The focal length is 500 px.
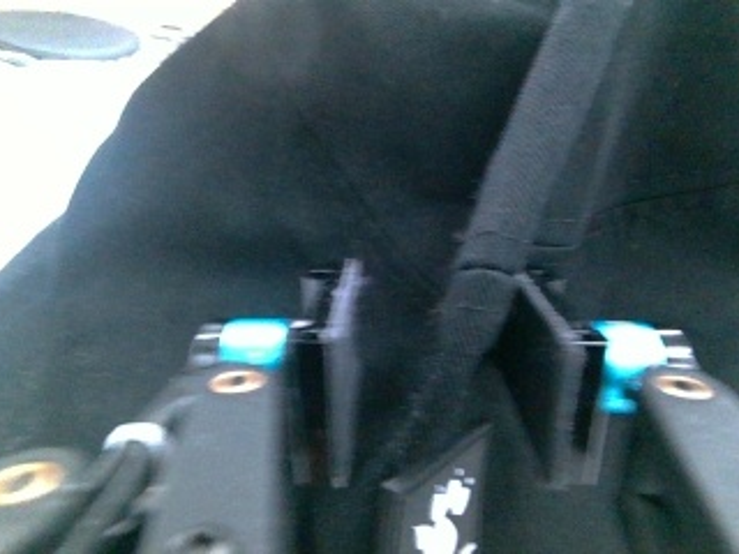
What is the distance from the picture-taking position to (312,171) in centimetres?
13.6

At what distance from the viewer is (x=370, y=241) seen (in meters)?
0.140

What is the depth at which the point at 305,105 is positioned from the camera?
13.1 centimetres

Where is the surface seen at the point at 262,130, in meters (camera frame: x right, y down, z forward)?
(-0.028, -0.039, 0.133)

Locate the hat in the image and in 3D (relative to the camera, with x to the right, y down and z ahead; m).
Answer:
[236, 174], at (-0.036, -0.028, 0.136)

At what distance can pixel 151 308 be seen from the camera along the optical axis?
0.127m

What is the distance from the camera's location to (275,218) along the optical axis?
139 millimetres

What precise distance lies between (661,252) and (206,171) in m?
0.124

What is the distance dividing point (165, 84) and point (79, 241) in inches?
1.99

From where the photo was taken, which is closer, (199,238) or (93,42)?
(199,238)

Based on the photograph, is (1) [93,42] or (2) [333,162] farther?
(1) [93,42]

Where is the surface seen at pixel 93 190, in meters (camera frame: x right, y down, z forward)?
(-0.077, -0.024, 0.141)

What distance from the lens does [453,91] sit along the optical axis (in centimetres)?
12.7

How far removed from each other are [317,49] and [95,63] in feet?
3.542

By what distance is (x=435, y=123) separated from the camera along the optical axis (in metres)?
0.130

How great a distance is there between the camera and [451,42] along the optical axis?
12.4cm

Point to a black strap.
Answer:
(534, 148)

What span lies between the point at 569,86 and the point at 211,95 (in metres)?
0.089
